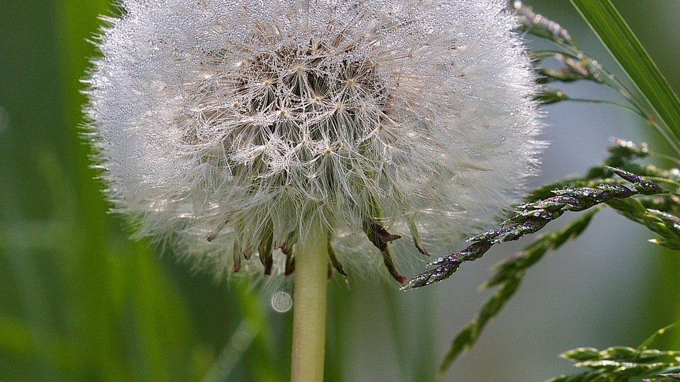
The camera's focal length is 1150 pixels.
How far does the camera sit from the dandelion seed? Round it.
12 cm

For the sunlit grass blade at (78, 18) and the dew-covered grass spike at (535, 221), how much farther from the camera is the first? Round it.
6 cm

please estimate depth for the point at (280, 120)
Round it.
11 cm

Report the depth value at the point at (509, 162). Round it.
12 cm

Could you work out the distance between the dandelion seed at (310, 96) and the dew-covered grass spike at (535, 221)? Round it.
3 cm

